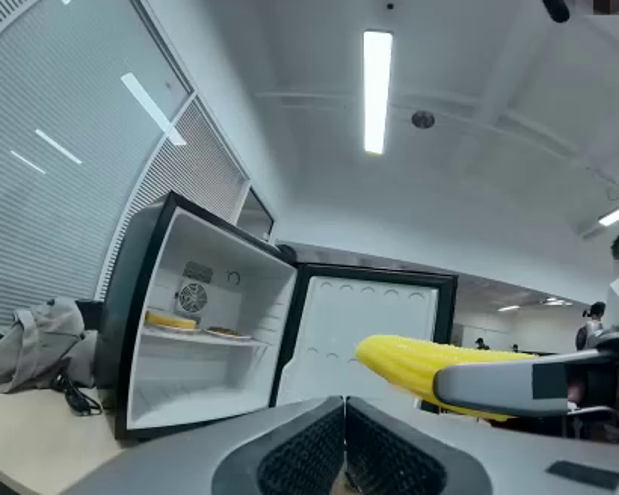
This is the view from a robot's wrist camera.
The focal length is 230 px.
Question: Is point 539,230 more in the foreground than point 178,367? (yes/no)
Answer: no

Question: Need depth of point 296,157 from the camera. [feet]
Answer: 10.5 feet

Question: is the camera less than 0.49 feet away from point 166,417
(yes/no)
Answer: no

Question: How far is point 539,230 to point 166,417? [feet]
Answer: 13.2 feet

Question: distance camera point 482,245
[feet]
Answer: 8.1 feet

